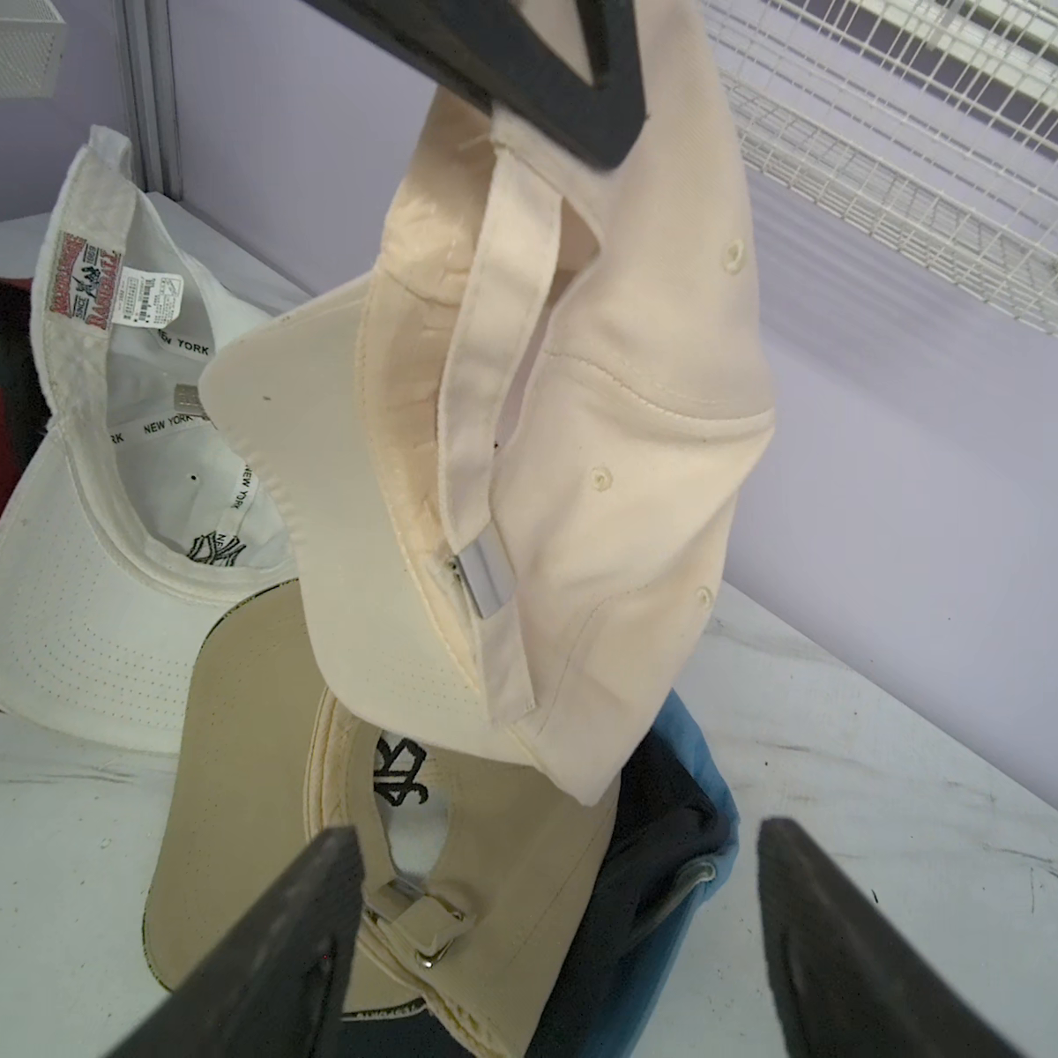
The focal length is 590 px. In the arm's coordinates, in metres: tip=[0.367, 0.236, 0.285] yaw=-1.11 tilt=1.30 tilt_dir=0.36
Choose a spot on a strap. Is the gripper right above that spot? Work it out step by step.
Strap: pixel (503, 320)
Spot straight below the gripper: below the picture
Offset right in the picture: about -0.027 m
Offset up in the picture: about 0.077 m
Picture right, in the arm's axes = (cos(yaw), sin(yaw)) = (cos(-1.11), sin(-1.11)) = (0.445, -0.896)
Picture up, in the arm's axes = (-sin(yaw), cos(yaw)) = (0.896, 0.445)
Move = offset right * picture right + offset up * picture up = -0.027 * (0.445, -0.896) + 0.077 * (0.896, 0.445) = (0.057, 0.058) m
Goal = tip + move = (0.367, 0.236) + (0.057, 0.058) = (0.424, 0.294) m
Length of the move = sqrt(0.057^2 + 0.058^2) = 0.081 m
Lined up (within 0.02 m)? 0.081 >= 0.02, so no
